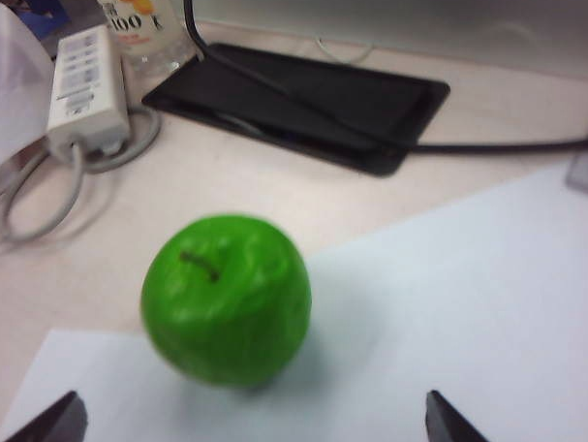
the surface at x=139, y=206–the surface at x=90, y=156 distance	85 millimetres
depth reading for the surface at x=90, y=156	378 millimetres
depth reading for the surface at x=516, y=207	264 millimetres
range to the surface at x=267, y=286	185 millimetres
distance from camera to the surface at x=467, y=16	353 millimetres
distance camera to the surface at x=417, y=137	319 millimetres
